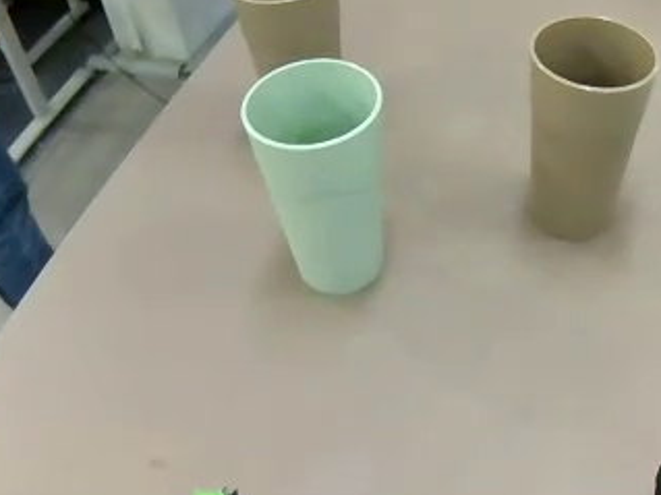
With the gripper opened to 20 centimetres, will the mint green cup located at x=313, y=110 fit between the fingers? Answer yes or no.
Yes
What distance is the mint green cup located at x=313, y=110 from the camera at (cm)?
Roughly 50.8 centimetres
